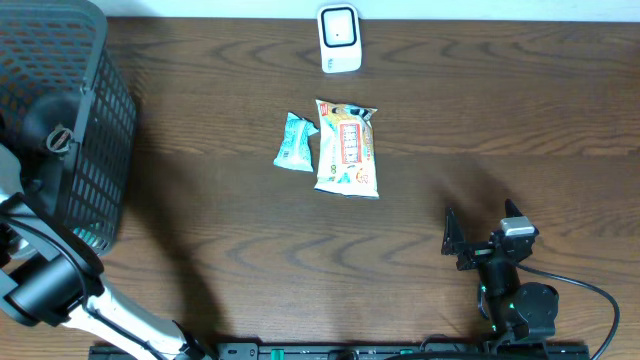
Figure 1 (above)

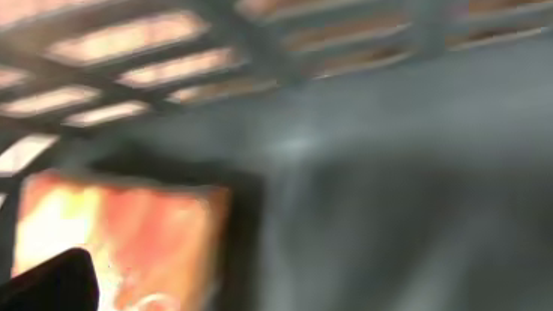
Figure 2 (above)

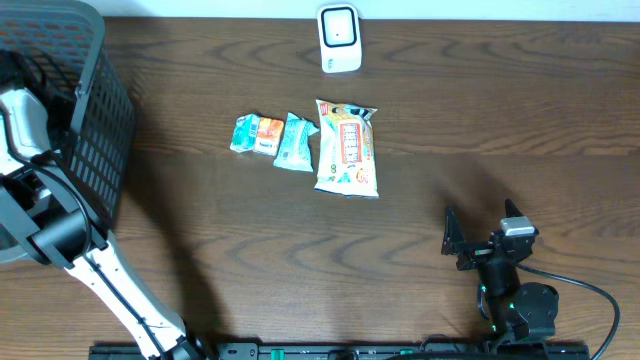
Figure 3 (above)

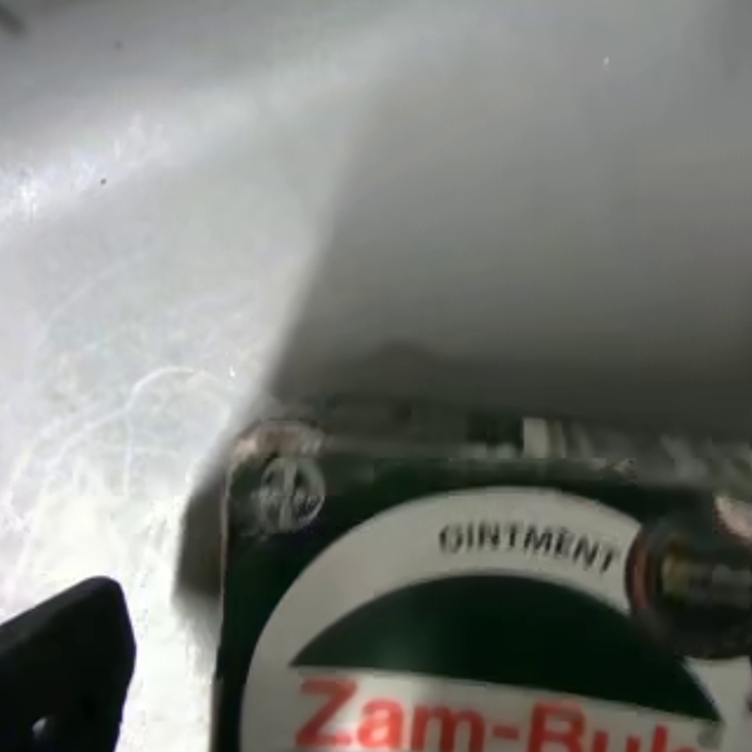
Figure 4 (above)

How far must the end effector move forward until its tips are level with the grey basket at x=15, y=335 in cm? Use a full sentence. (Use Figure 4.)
The approach-axis offset between the TCP and the grey basket at x=15, y=335 is 2.4 cm.
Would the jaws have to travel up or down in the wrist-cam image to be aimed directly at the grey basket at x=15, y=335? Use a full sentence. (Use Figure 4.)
To aim directly at the grey basket at x=15, y=335, the end effector must shift, in its own camera frame, up.
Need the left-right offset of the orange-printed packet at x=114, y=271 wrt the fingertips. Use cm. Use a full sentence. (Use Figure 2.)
Relative to the jaws, the side-to-side position of the orange-printed packet at x=114, y=271 is 5.5 cm to the left.
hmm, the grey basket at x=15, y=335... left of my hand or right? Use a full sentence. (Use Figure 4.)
With the gripper as reference, the grey basket at x=15, y=335 sits to the left.
